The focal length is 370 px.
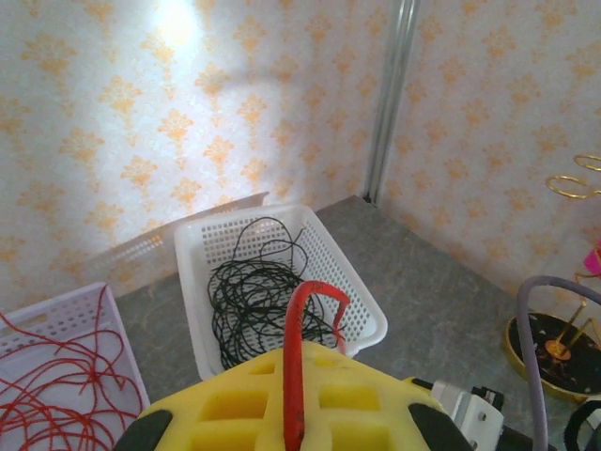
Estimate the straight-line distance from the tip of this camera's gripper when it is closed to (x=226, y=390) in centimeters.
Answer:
2.7

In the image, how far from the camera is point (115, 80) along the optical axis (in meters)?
0.511

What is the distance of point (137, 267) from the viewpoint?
2.271 feet

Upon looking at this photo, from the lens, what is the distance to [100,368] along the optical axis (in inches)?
21.83

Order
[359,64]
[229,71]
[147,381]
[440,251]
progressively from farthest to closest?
1. [440,251]
2. [359,64]
3. [229,71]
4. [147,381]

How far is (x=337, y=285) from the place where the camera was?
2.057 feet

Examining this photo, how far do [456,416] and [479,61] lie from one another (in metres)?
0.641

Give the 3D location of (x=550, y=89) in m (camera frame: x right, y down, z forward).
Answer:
(0.415, -0.222, 0.595)

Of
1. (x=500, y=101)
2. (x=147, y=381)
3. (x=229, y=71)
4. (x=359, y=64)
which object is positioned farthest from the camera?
(x=359, y=64)

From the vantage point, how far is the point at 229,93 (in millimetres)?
624

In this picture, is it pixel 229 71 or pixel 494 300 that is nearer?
pixel 229 71

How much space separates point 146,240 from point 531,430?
26.66 inches

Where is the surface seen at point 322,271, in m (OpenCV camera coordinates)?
(0.048, 0.081, 0.668)

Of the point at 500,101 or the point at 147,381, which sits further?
the point at 500,101

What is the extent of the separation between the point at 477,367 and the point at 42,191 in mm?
715

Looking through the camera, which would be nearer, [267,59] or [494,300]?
[267,59]

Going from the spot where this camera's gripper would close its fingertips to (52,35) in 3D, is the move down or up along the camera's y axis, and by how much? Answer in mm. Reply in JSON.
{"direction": "up", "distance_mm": 267}

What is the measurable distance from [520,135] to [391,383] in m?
0.727

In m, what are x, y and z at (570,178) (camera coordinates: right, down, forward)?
(0.448, -0.079, 0.597)

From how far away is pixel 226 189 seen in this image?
727 mm

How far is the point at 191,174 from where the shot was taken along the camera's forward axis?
66.1cm

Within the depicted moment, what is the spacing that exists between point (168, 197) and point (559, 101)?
2.210ft

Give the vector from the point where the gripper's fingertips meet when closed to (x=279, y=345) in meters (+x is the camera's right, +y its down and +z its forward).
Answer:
(-0.028, 0.157, 0.502)

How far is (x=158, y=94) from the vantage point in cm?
55.5

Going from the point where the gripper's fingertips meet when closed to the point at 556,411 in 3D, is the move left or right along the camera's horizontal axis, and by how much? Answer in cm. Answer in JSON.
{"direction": "right", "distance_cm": 38.0}

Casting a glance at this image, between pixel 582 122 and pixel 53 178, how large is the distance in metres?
0.809

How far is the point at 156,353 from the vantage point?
58.5cm
